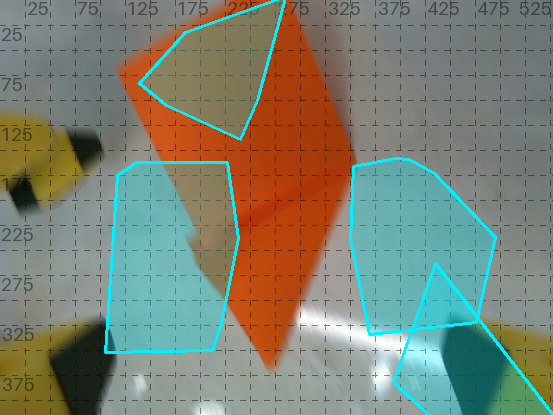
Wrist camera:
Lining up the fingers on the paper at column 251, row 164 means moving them 13 millimetres to the left and 16 millimetres up.
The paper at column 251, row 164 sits 173 millimetres from the camera.
